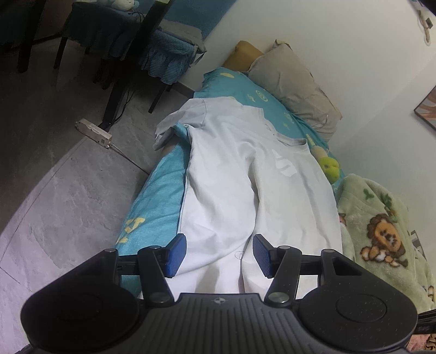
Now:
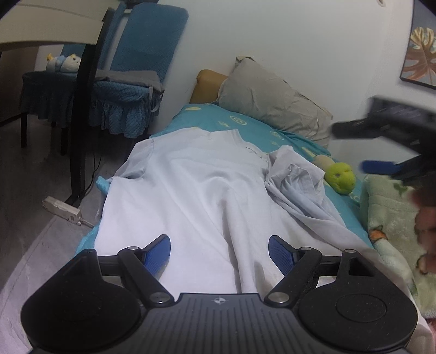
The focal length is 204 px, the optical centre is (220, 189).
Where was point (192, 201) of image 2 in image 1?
[234, 153]
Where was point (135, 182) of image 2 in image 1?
[201, 132]
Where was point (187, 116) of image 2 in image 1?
[224, 83]
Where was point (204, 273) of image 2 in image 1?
[241, 191]
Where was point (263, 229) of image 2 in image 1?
[268, 181]
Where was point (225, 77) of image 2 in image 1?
[261, 54]
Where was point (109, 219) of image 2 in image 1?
[196, 152]
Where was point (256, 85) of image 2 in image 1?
[285, 70]
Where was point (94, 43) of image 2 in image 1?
[166, 2]
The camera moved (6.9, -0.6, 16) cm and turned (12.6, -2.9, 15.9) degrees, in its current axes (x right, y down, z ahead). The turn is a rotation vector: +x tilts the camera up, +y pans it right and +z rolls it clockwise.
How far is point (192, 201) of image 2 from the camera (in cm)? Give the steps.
Match in image 1: (234, 153)
Lens distortion: small
Without the rotation = (234, 153) rotated by (-12.6, 2.9, -15.9) degrees = (240, 194)
Shift in x = 240 - 192 = 48 px
Pixels from centre = 240 - 220 = 20 px
Depth = (focal length * move right - pixels from centre * move ahead) / shift = (204 * 6.9 - 20 * 16) / 48 = (1407.6 - 320) / 48 = 1087.6 / 48 = 22.7 cm
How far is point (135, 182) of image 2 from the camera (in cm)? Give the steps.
Match in image 1: (201, 132)
Lens distortion: too large to triangulate
Depth ≈ 23.0 cm
